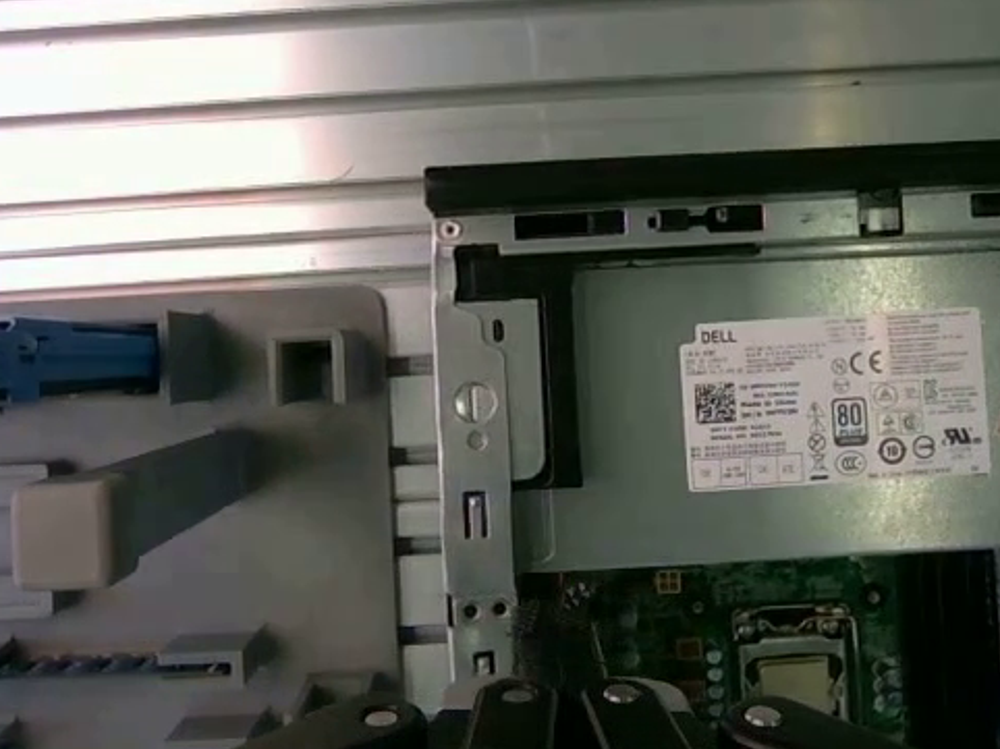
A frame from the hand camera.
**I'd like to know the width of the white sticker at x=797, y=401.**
about 4 cm

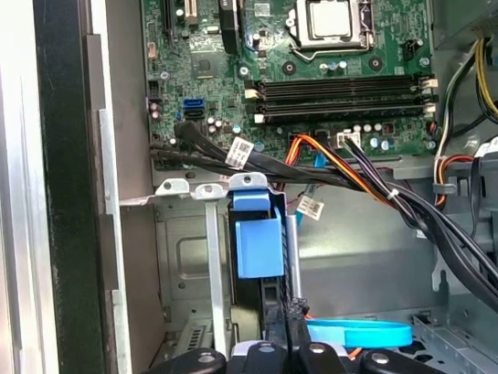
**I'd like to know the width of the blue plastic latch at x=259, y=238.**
about 2 cm

